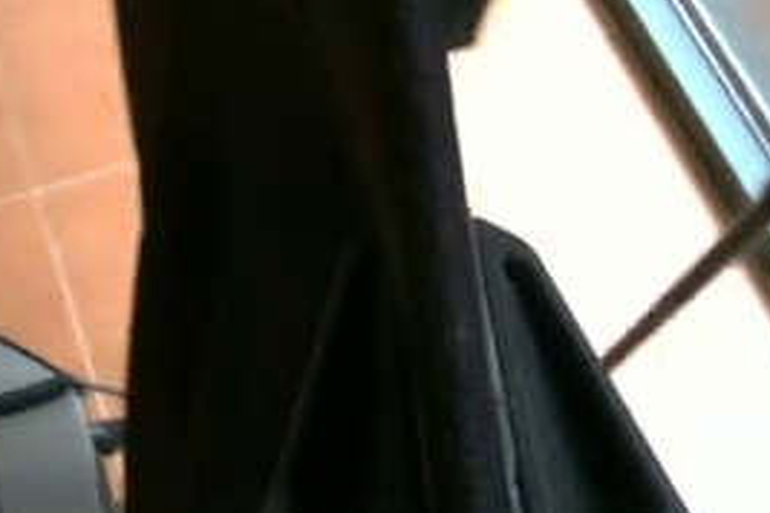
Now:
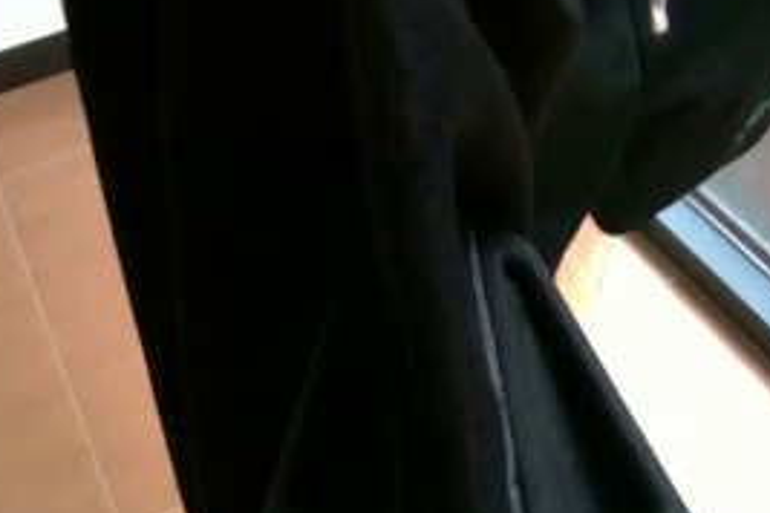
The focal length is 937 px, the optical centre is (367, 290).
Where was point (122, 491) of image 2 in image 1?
[37, 148]
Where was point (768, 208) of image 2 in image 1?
out of view
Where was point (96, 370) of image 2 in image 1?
[18, 22]
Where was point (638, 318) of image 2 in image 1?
[566, 61]
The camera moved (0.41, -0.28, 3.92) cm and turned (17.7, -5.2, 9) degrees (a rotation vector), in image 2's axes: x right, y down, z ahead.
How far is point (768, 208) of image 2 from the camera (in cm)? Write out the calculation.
In image 1: out of view, so can't triangulate
Depth by eye ~ 138.8 cm
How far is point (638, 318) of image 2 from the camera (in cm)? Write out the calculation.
In image 1: (566, 61)
Lens distortion: small
Without the rotation = (566, 61) rotated by (-17.7, 5.2, -9) degrees = (634, 318)
Parallax in x = 634 - 638 = -4 px, too small to triangulate
Depth by eye ~ 140.5 cm
